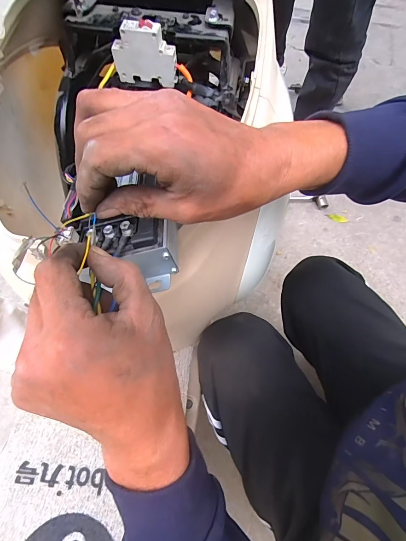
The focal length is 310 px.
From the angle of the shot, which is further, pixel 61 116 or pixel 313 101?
pixel 313 101

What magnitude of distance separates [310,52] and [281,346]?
0.78 meters

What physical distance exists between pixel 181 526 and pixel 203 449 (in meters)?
0.59

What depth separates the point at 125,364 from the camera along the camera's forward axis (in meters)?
0.17

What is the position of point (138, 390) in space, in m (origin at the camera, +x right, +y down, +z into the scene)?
(-0.035, 0.066, 0.170)

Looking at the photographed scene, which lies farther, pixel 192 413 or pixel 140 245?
pixel 192 413

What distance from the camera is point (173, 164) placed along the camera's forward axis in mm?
161

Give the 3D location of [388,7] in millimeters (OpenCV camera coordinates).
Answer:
(1071, -1520, 1789)

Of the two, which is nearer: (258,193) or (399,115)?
(258,193)

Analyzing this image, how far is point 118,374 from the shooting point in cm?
16.3

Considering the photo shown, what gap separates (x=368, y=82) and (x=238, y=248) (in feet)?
4.98

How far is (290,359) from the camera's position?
17.26 inches

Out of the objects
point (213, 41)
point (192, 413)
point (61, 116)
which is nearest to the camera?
point (213, 41)

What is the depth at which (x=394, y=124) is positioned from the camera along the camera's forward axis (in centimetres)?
21.6

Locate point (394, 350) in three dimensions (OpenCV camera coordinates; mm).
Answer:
(273, 114, 441)

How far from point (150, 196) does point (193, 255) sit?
103mm

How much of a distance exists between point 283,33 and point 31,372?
1354mm

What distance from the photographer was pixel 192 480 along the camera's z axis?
19.4cm

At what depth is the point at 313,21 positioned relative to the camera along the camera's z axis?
0.73 metres

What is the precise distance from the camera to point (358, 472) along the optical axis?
0.797ft

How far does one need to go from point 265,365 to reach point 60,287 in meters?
0.30

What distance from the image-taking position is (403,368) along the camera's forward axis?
43.1cm

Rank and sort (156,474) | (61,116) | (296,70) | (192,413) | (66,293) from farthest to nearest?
(296,70), (192,413), (61,116), (156,474), (66,293)
